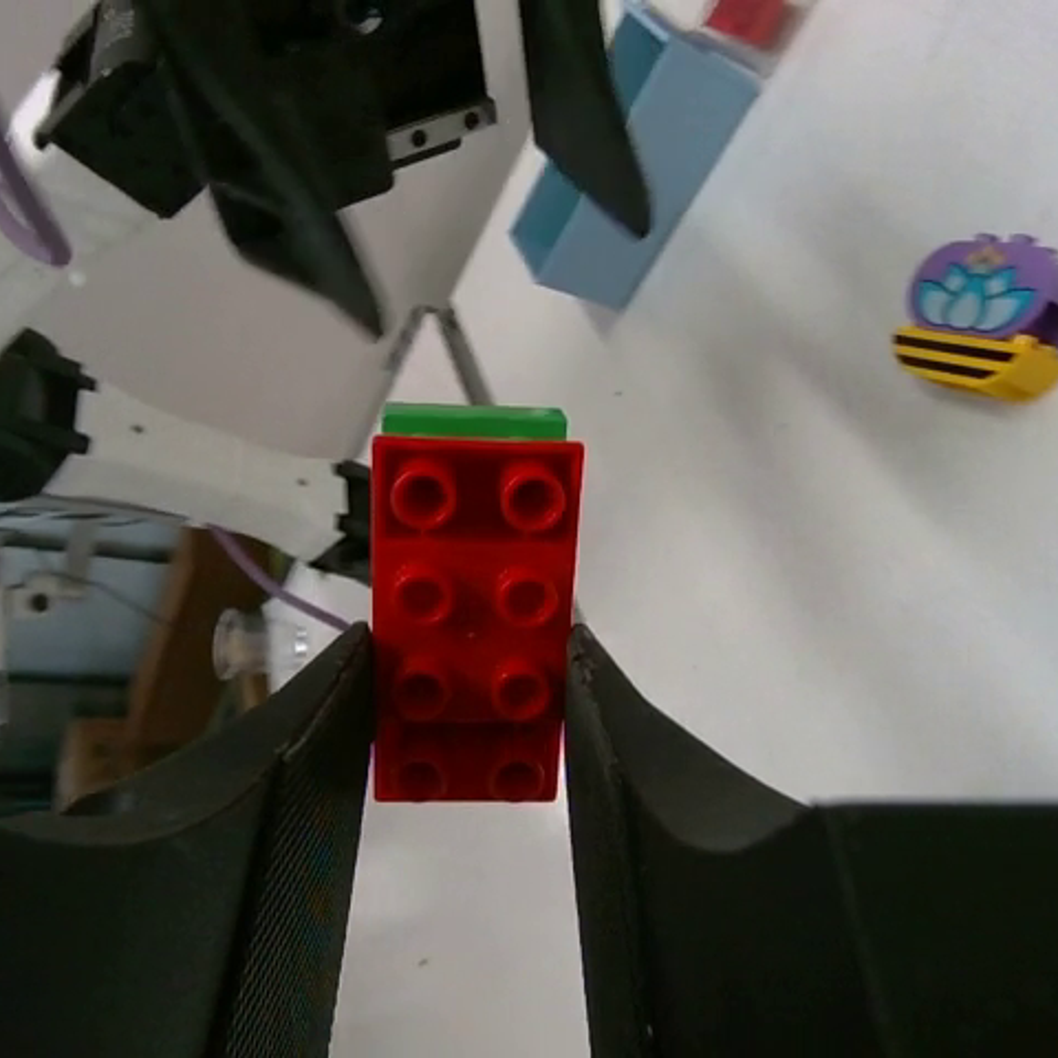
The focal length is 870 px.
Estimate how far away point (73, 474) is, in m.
0.52
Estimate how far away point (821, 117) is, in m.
0.48
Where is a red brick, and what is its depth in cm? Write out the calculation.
Position in the image: (474, 618)
Endpoints: (371, 617), (569, 617)
Size in pixels = 569 - 371 = 198 px
Physical size: about 3.1 cm
Depth = focal length * physical size / size in pixels = 870 * 3.1 / 198 = 13.6 cm
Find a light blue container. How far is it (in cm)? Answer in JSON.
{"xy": [664, 155], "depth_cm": 53.6}
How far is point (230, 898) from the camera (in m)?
0.07
